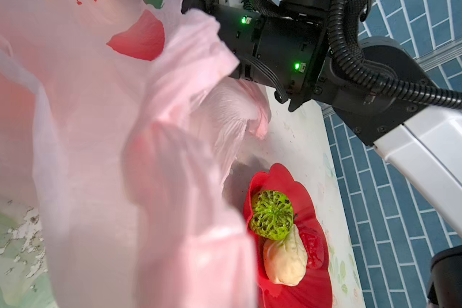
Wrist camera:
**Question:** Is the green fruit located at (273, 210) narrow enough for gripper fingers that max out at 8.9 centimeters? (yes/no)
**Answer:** yes

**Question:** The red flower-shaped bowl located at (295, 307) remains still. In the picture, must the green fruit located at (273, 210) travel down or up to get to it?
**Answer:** down

